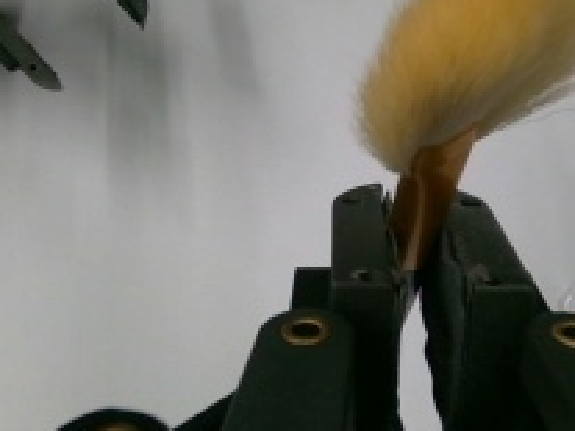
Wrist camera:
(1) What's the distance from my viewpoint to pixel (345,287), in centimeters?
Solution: 7.9 centimeters
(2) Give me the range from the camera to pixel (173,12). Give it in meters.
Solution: 0.406 meters
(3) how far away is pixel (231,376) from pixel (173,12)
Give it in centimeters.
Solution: 24.4 centimeters
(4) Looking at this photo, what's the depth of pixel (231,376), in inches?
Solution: 11.7 inches
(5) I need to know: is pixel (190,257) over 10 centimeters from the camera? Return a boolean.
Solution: True
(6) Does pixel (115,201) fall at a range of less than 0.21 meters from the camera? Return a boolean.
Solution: False
